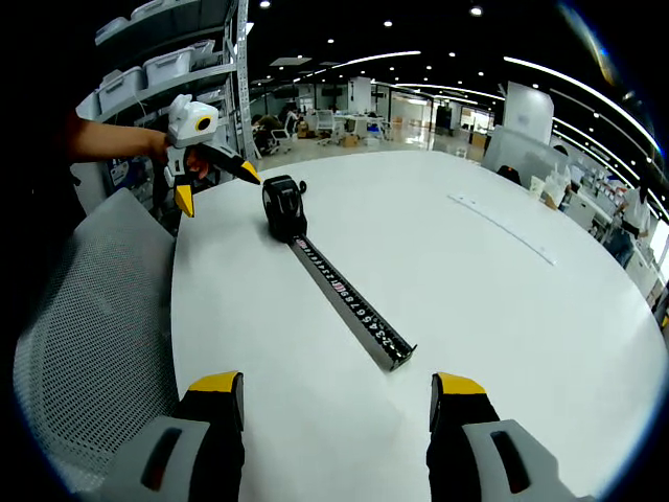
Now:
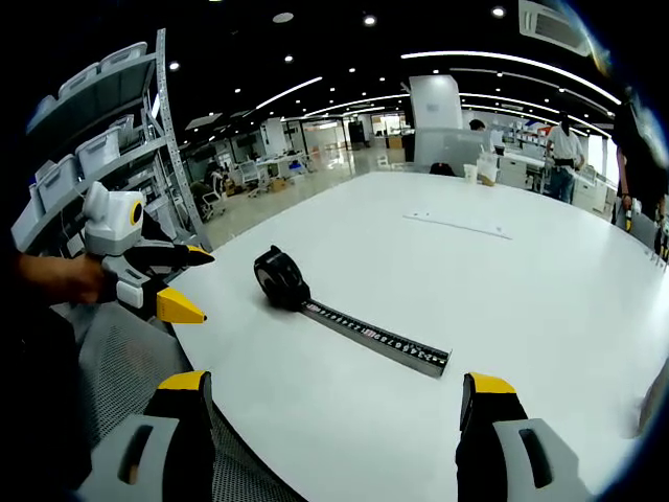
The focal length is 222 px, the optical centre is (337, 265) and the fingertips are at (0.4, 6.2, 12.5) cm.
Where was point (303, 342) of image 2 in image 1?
[275, 272]
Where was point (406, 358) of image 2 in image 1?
[361, 331]
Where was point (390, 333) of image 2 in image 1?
[360, 295]
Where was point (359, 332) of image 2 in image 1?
[329, 282]
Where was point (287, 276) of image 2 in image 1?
[284, 201]
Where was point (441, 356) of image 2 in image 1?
[401, 348]
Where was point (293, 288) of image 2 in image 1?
[288, 216]
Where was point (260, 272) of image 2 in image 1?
[265, 193]
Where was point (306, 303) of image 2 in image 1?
[298, 238]
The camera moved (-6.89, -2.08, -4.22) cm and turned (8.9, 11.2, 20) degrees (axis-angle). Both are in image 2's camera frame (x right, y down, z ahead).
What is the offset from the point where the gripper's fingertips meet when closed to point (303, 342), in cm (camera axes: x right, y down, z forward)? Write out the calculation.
In image 1: (275, 272)
Lens distortion: small
Without the rotation = (275, 272) rotated by (-8.9, -11.2, -20) degrees = (237, 340)
Parallax in x = 237 − 303 = -66 px
Pixels from centre = 237 − 337 = -100 px
Depth = (focal length × move right − pixels from centre × move ahead) ÷ parallax = (222 × (-6.89) − (-100) × (-4.22)) ÷ (-66) = (-1529.58 − 422) ÷ (-66) = -1951.58 ÷ (-66) = 29.6 cm
Right of the camera ≈ -4.8 cm
Down from the camera ≈ 10.8 cm
Offset = (right, down, depth) − fingertips = (-4.8, 10.8, 29.6) − (0.4, 6.2, 12.5) = (-5.2, 4.6, 17.1) cm
Between the fingers? no
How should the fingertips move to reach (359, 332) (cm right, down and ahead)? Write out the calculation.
In image 1: (329, 282)
Lens distortion: small
Without the rotation = (329, 282) rotated by (-8.9, -11.2, -20) degrees = (298, 327)
Parallax in x = 298 − 359 = -61 px
Pixels from centre = 298 − 337 = -39 px
Depth = (focal length × move right − pixels from centre × move ahead) ÷ parallax = (222 × (-6.89) − (-39) × (-4.22)) ÷ (-61) = (-1529.58 − 164.58) ÷ (-61) = -1694.16 ÷ (-61) = 27.8 cm
Right of the camera ≈ 2.8 cm
Down from the camera ≈ 8.7 cm
Offset = (right, down, depth) − fingertips = (2.8, 8.7, 27.8) − (0.4, 6.2, 12.5) = (2.4, 2.5, 15.3) cm
Between the fingers? no
